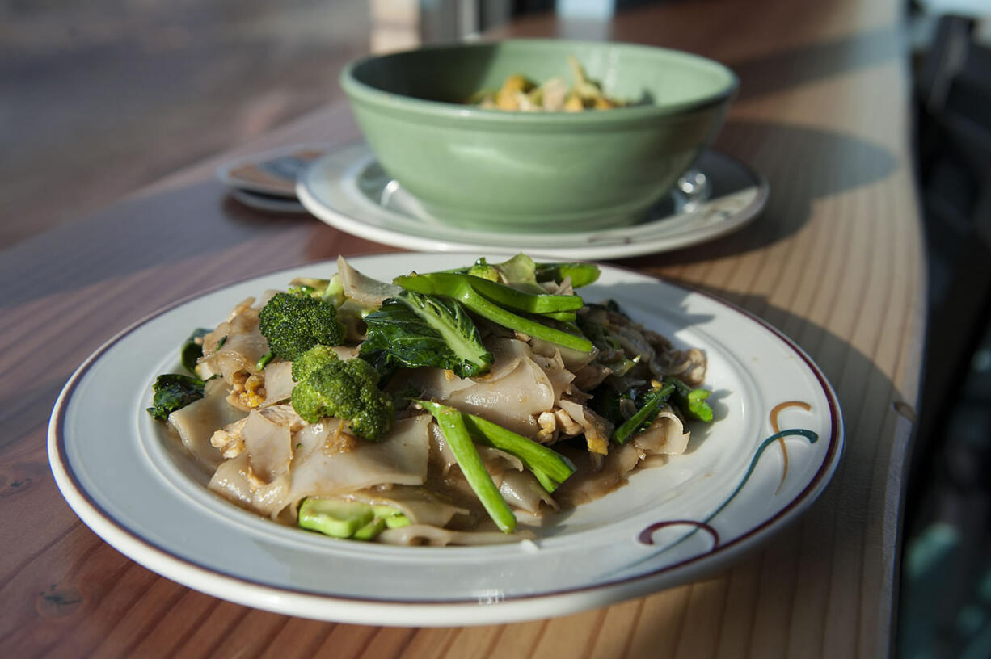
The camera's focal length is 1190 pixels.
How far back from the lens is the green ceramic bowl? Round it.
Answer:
The camera sees the green ceramic bowl at a depth of 56 cm.
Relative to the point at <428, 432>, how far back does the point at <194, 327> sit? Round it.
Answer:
The distance from the camera to the point at <194, 327> exceeds that to the point at <428, 432> by 7 cm.
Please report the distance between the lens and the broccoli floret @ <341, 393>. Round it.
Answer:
The image puts the broccoli floret @ <341, 393> at a depth of 38 cm.
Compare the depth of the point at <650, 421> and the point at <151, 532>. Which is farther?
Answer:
Measured from the camera, the farther of the point at <650, 421> and the point at <151, 532> is the point at <650, 421>.
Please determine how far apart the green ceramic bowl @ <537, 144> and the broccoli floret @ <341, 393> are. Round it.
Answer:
Measured point to point, the green ceramic bowl @ <537, 144> and the broccoli floret @ <341, 393> are 22 cm apart.
